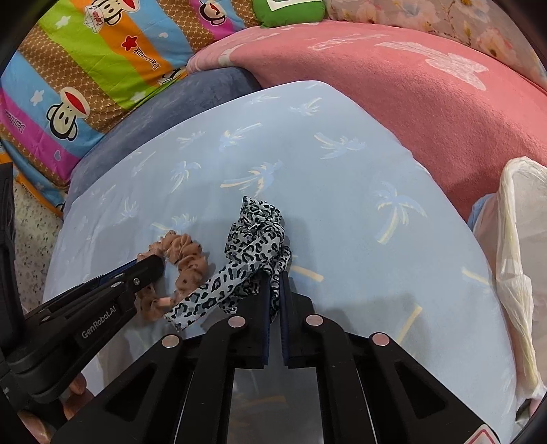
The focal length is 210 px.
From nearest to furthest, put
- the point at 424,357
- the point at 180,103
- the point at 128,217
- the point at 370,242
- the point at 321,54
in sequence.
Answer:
1. the point at 424,357
2. the point at 370,242
3. the point at 128,217
4. the point at 321,54
5. the point at 180,103

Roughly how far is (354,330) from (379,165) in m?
0.129

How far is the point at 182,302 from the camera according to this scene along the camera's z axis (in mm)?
103

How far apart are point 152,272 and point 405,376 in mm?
167

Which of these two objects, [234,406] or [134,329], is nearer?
[234,406]

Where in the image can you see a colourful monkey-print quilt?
(96,68)

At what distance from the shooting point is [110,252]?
0.629 ft

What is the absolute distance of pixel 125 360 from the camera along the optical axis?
0.119 metres

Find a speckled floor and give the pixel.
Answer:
(31, 239)

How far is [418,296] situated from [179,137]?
0.347 meters

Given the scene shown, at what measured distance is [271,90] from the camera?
0.290 meters

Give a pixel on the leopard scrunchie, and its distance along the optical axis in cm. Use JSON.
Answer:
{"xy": [256, 232], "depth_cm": 13.0}

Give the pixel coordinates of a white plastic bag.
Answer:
(520, 260)

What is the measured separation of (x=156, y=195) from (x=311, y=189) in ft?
0.568

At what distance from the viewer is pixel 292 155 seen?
0.610 feet

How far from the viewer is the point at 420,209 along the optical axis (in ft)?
0.415

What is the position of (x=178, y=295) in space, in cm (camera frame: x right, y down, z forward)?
(-6.7, 4.6, 13.1)

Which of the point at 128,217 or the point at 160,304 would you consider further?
the point at 128,217

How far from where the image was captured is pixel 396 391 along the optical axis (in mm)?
41

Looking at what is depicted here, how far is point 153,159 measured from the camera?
268 mm

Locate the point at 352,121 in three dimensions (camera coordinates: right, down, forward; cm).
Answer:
(8.4, -11.7, 19.6)

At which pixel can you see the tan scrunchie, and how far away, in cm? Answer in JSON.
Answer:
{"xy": [186, 260], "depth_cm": 13.8}
